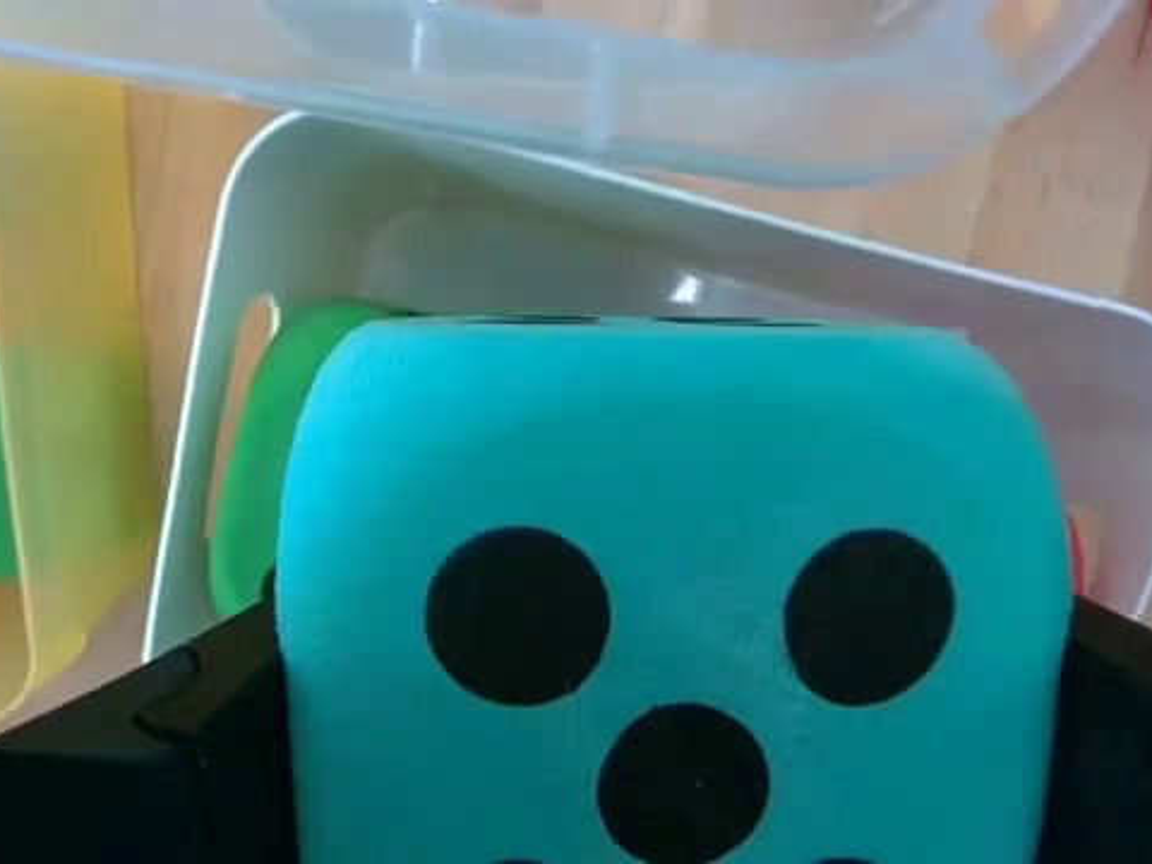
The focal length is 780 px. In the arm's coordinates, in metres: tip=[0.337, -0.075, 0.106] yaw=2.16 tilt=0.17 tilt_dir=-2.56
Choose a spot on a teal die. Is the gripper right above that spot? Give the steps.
Teal die: pixel (666, 601)
Where the gripper would land: (640, 574)
Offset right in the image ≈ -0.002 m
Offset up in the image ≈ 0.012 m (as if seen from straight overhead; perspective puts the point's pixel below the landing spot)
Image right, in the arm's axes = (cos(yaw), sin(yaw)) = (cos(2.16), sin(2.16)) = (-0.556, 0.831)
Image up, in the arm's axes = (-sin(yaw), cos(yaw)) = (-0.831, -0.556)
Move = offset right * image right + offset up * image up = -0.002 * (-0.556, 0.831) + 0.012 * (-0.831, -0.556) = (-0.009, -0.008) m
Target = tip + move = (0.337, -0.075) + (-0.009, -0.008) = (0.328, -0.083) m
Length of the move = sqrt((-0.009)^2 + (-0.008)^2) = 0.012 m
Lined up (within 0.02 m)? 0.012 < 0.02, so yes
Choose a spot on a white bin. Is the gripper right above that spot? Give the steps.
White bin: pixel (1138, 399)
Where the gripper would land: (640, 574)
Offset right in the image ≈ 0.108 m
Offset up in the image ≈ 0.017 m
Image right, in the arm's axes = (cos(yaw), sin(yaw)) = (cos(2.16), sin(2.16)) = (-0.556, 0.831)
Image up, in the arm's axes = (-sin(yaw), cos(yaw)) = (-0.831, -0.556)
Move = offset right * image right + offset up * image up = 0.108 * (-0.556, 0.831) + 0.017 * (-0.831, -0.556) = (-0.074, 0.080) m
Target = tip + move = (0.337, -0.075) + (-0.074, 0.080) = (0.263, 0.005) m
Length of the move = sqrt((-0.074)^2 + 0.080^2) = 0.109 m
Lined up (within 0.02 m)? 0.109 >= 0.02, so no
